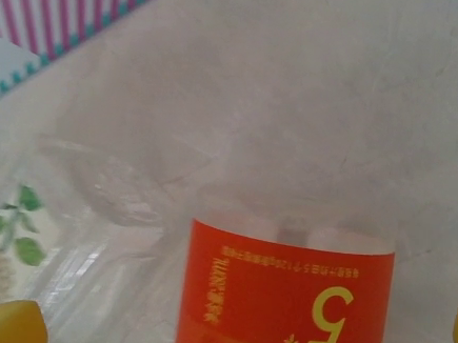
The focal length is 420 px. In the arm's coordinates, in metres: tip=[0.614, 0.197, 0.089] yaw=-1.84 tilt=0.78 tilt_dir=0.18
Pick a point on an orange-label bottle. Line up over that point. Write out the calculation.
Orange-label bottle: at (278, 333)
Where the gripper would land: (251, 319)
Gap right in the image ~ 0.006 m
Gap up in the image ~ -0.003 m
Image right, in the arm's axes = (cos(yaw), sin(yaw)) = (cos(-1.84), sin(-1.84)) = (-0.266, -0.964)
Image up, in the arm's axes = (-sin(yaw), cos(yaw)) = (0.964, -0.266)
Move = gap right * image right + gap up * image up = 0.006 * (-0.266, -0.964) + (-0.003) * (0.964, -0.266) = (-0.004, -0.005) m
New position = tip + move = (0.614, 0.197) + (-0.004, -0.005) = (0.610, 0.192) m
Length of the move = sqrt((-0.004)**2 + (-0.005)**2) = 0.006 m
Lined up before moving (within 0.02 m)? 0.006 < 0.02, so yes
